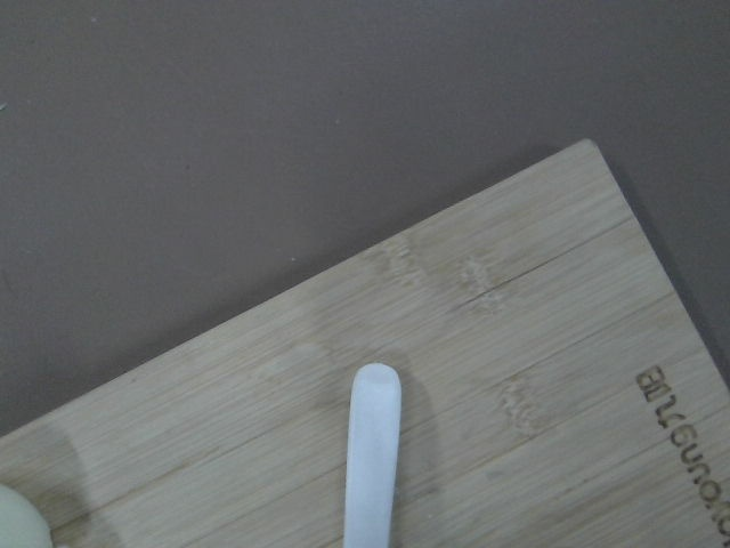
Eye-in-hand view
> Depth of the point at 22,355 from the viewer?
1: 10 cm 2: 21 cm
2
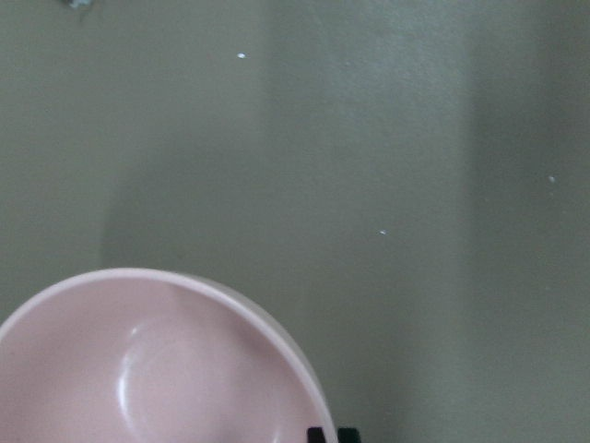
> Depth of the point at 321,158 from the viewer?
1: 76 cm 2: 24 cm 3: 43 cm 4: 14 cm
2
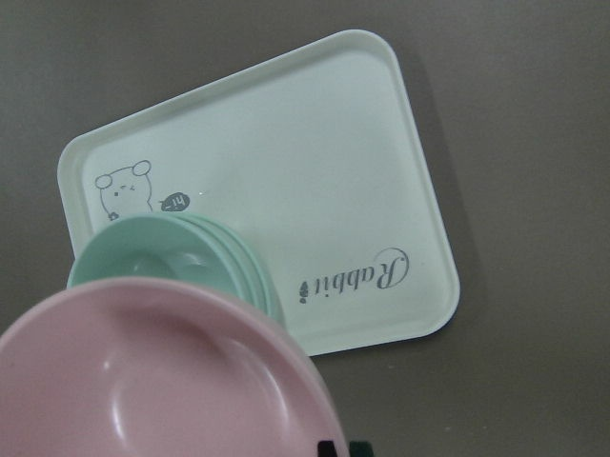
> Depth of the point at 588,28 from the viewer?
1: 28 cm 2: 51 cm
1
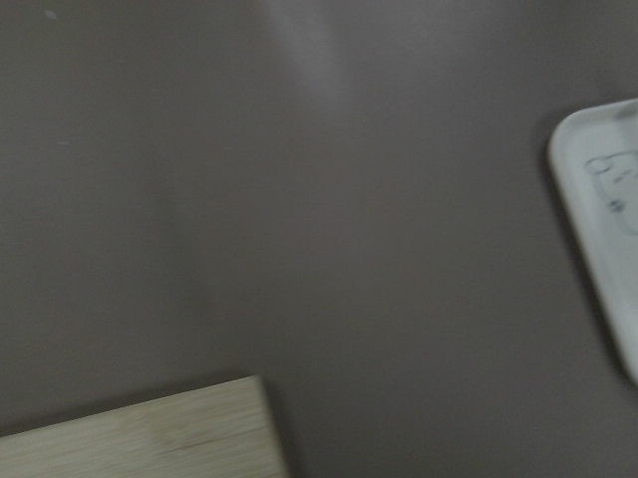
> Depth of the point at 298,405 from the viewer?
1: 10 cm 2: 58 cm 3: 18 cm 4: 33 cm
4
